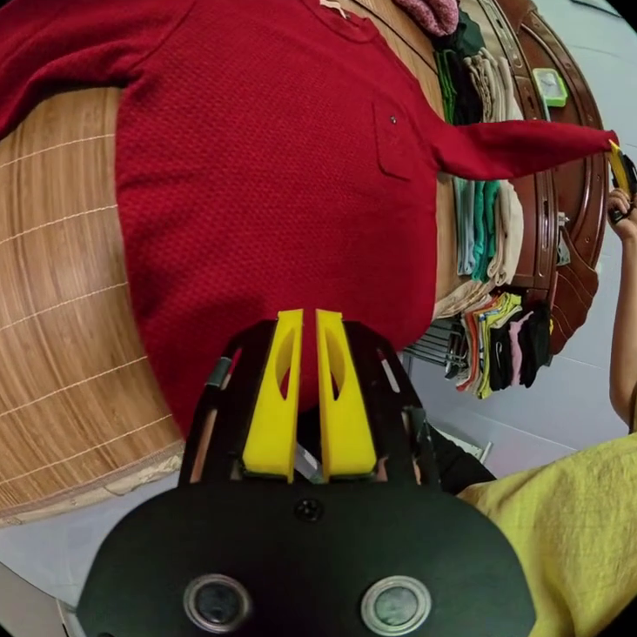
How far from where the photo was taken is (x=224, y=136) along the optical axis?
0.178 metres

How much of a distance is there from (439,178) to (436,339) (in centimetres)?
78.3

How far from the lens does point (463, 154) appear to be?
407 mm

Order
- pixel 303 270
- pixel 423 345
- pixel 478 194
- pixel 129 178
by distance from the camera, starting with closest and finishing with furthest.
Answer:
pixel 129 178, pixel 303 270, pixel 478 194, pixel 423 345

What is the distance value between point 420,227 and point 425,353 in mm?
895

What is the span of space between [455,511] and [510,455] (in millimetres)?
1856

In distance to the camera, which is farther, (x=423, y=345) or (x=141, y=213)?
(x=423, y=345)

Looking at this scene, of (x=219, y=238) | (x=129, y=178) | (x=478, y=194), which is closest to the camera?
(x=129, y=178)

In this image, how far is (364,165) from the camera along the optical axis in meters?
0.307

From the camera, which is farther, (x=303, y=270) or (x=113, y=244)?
(x=303, y=270)

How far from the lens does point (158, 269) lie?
0.169 metres

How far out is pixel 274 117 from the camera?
20.7 cm

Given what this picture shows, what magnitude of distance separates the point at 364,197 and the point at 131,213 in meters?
0.283

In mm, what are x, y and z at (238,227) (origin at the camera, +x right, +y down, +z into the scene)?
(-72, -84, 209)

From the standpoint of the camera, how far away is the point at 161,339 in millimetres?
180

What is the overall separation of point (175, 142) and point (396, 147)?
34.7 cm

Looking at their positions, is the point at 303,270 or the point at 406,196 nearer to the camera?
the point at 303,270

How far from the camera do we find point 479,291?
811 mm

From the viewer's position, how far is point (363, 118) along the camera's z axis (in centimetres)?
28.8

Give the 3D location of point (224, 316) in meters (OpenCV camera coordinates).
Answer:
(-0.087, -0.002, 0.217)

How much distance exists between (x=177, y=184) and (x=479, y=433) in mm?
1872

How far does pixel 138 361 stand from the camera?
0.578ft

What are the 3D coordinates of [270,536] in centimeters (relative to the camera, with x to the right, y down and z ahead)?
(-1.0, 4.7, 4.0)
